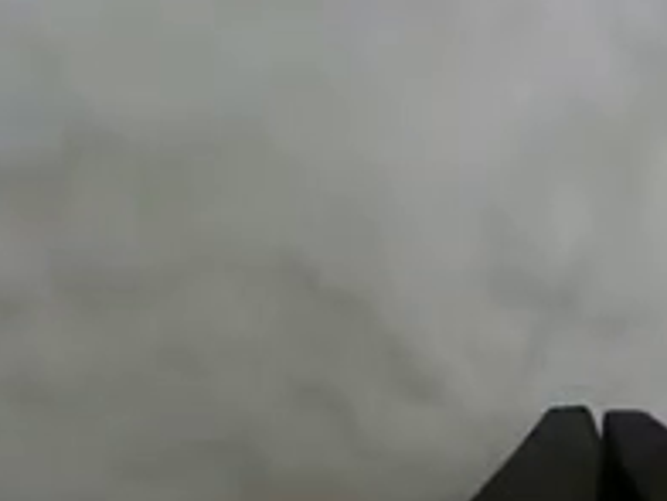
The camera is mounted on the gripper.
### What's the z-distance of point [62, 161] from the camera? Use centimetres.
14.5 centimetres.

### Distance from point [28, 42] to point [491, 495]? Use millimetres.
91 millimetres.

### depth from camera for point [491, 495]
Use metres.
0.084 metres.

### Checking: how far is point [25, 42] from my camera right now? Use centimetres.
14.5 centimetres.

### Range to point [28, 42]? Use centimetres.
14.5 centimetres.

